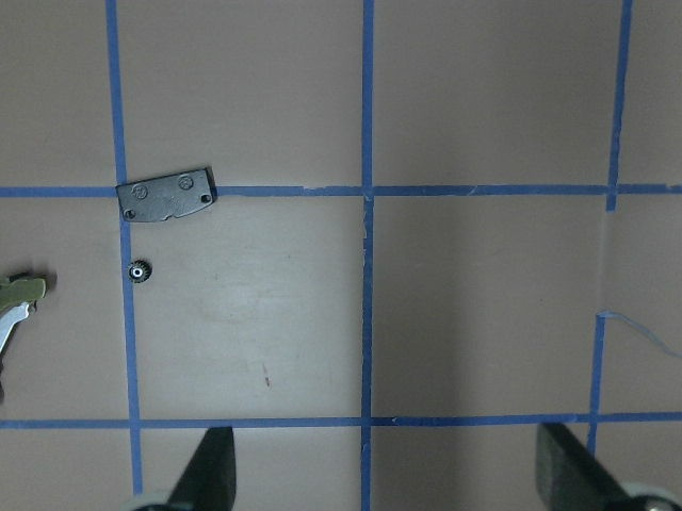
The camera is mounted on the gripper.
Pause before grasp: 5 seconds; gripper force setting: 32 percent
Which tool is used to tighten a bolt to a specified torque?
A torque wrench
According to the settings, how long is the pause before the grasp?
The pause before the grasp is 5 seconds.
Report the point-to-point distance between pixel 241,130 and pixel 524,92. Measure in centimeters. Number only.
28
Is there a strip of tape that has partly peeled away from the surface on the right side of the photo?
Yes, a strip of tape on the right has partly come loose.
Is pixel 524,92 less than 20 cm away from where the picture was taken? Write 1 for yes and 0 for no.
0
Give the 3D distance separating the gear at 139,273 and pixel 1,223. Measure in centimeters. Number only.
14
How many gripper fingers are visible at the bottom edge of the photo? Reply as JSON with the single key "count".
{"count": 2}
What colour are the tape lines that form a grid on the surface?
Blue
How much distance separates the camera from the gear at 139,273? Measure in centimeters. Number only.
49
